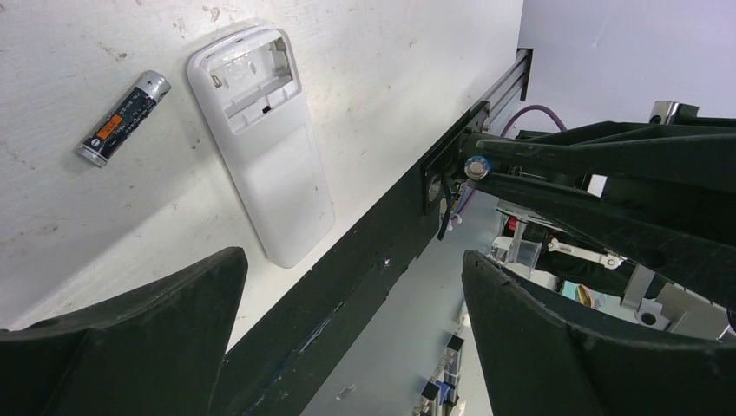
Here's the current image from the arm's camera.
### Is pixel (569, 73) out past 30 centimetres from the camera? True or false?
true

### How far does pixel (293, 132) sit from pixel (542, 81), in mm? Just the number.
613

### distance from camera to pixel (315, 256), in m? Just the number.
0.284

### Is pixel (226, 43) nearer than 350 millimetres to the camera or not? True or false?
true

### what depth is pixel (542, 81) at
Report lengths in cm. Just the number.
66.6

